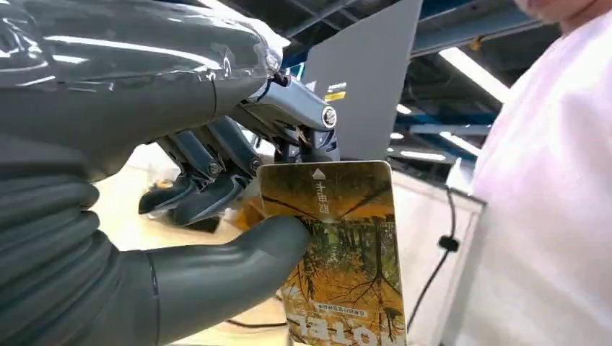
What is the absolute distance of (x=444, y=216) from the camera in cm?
48.6

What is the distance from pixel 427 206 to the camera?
0.470m

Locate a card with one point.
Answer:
(339,244)
